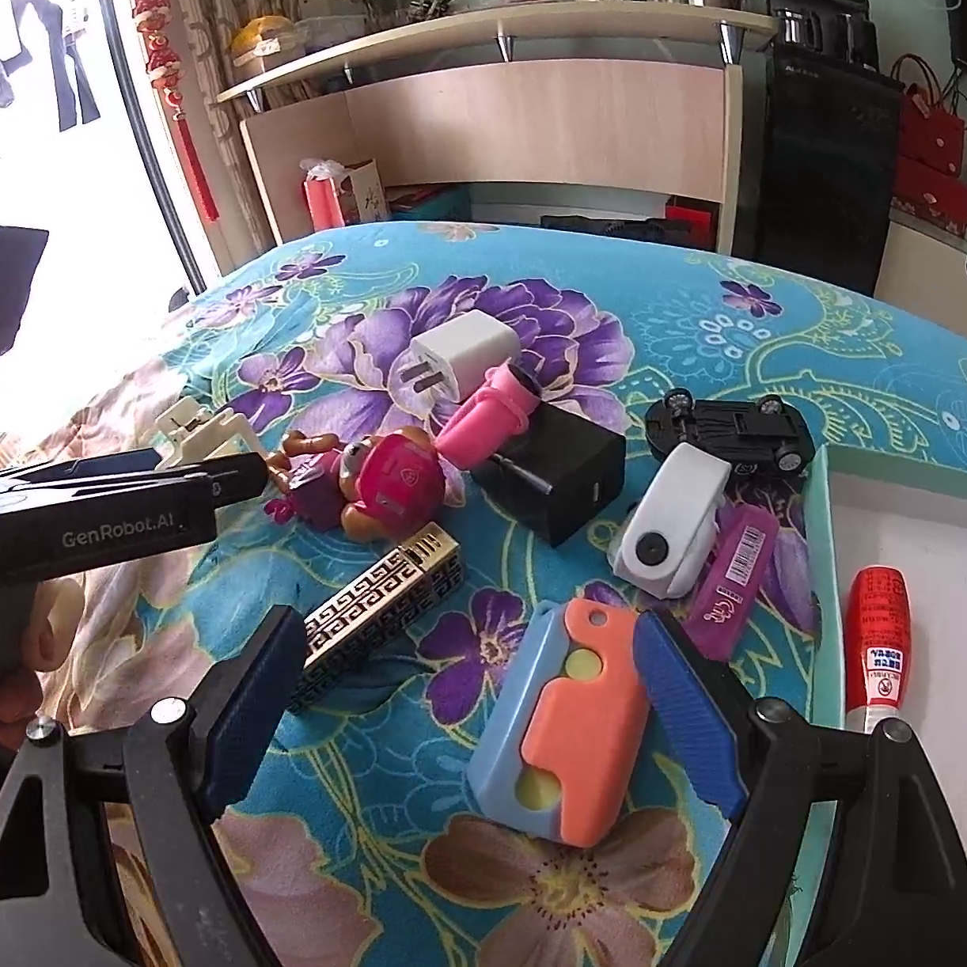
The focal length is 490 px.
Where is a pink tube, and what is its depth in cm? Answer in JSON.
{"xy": [493, 413], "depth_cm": 16.4}
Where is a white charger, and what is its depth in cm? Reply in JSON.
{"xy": [457, 362], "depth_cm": 22.8}
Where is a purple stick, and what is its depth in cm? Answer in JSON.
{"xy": [738, 576], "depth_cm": 14.5}
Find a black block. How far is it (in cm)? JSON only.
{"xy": [552, 476], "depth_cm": 16.1}
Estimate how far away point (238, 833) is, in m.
0.113
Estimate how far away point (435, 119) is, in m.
1.208
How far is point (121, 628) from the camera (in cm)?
16.9
